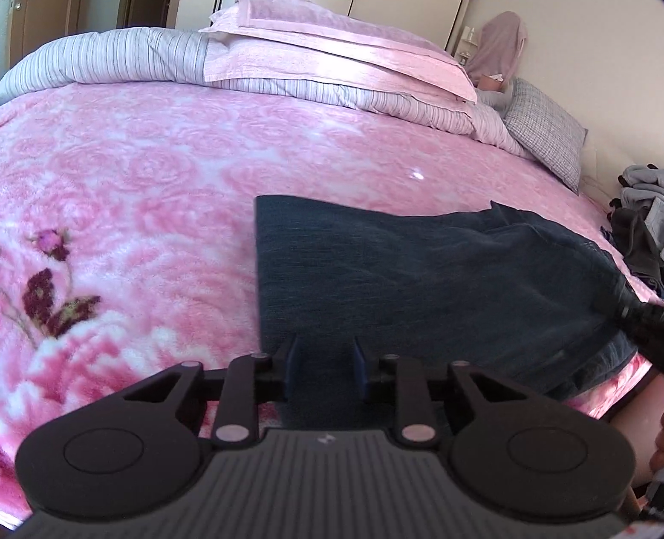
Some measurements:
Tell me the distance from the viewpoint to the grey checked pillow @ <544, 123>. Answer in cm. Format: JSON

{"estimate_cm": 88.0}

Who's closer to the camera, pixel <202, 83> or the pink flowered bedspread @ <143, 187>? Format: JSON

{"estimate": "pink flowered bedspread @ <143, 187>"}

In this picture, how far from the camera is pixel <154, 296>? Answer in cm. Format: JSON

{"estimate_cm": 17.4}

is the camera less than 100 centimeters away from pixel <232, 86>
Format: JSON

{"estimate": true}

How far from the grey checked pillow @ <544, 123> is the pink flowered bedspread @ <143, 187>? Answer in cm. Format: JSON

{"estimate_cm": 123.7}

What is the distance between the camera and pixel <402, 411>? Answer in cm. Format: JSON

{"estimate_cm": 6.8}

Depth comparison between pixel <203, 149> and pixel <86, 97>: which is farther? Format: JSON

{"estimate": "pixel <86, 97>"}

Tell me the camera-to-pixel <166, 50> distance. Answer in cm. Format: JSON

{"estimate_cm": 52.9}

